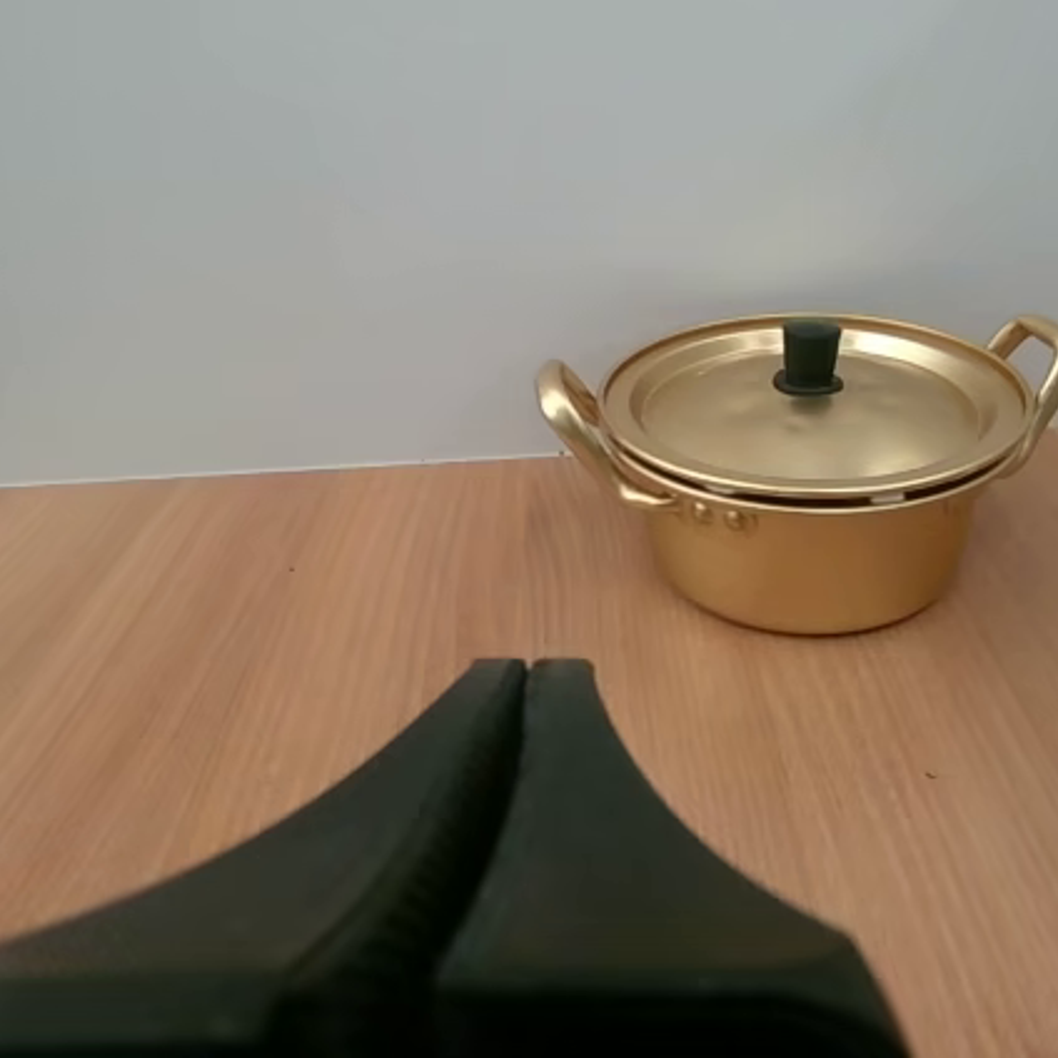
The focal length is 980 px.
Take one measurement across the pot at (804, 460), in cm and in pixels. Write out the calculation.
True size ≈ 12.2 cm
Edges: (807, 318), (807, 632)
Size in the image = 632 − 318 = 314 px
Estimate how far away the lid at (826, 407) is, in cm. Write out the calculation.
True size ≈ 16.4 cm
Edges: (605, 407), (1031, 407)
Size in the image = 1031 − 605 = 426 px
Depth = focal length × true size ÷ size in the image = 980 × 16.4 ÷ 426 = 37.7 cm
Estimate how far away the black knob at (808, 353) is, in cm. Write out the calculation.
True size ≈ 2.9 cm
Edges: (808, 320), (808, 395)
Size in the image = 395 − 320 = 75 px
Depth = focal length × true size ÷ size in the image = 980 × 2.9 ÷ 75 = 37.9 cm
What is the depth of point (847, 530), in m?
0.330
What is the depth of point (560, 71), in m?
0.424
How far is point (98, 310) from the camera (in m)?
0.467
